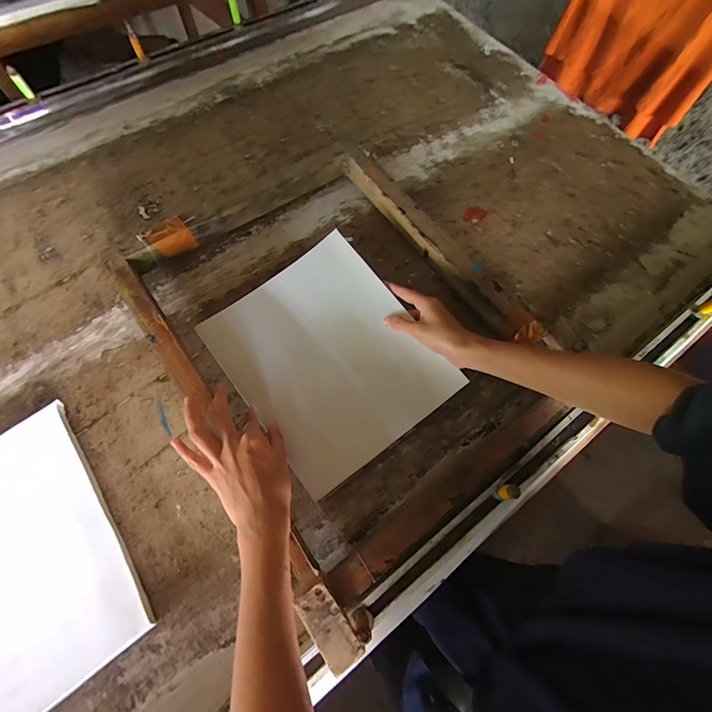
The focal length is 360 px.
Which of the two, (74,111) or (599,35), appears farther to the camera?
(599,35)

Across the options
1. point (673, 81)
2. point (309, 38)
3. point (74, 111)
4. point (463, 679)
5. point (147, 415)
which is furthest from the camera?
point (673, 81)

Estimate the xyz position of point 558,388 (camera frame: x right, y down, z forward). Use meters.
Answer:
(0.213, 0.034, 0.379)

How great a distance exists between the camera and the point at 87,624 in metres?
0.350

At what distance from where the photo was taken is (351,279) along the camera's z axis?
487mm

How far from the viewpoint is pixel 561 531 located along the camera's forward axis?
4.296ft

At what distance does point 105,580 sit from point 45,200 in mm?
552

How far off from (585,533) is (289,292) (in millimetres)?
1385

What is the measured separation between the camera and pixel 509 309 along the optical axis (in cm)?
46.1

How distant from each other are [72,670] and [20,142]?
756mm

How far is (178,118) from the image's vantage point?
638 mm

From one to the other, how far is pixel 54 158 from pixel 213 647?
753 mm

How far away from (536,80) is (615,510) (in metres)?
1.279

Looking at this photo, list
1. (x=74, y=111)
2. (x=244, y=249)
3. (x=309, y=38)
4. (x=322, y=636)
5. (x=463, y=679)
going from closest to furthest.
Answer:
1. (x=322, y=636)
2. (x=463, y=679)
3. (x=244, y=249)
4. (x=74, y=111)
5. (x=309, y=38)

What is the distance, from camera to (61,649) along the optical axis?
1.119 feet

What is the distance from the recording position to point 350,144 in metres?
0.557

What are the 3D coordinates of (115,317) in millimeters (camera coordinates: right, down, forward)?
(-326, -52, 491)

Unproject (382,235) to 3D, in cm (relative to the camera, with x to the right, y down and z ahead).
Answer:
(4.1, -18.6, 56.0)

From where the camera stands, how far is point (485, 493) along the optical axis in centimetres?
38.7

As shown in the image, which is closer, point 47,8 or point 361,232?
point 361,232

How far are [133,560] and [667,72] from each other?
1.686m

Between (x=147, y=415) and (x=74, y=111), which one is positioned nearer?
(x=147, y=415)

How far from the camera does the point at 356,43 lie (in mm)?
732
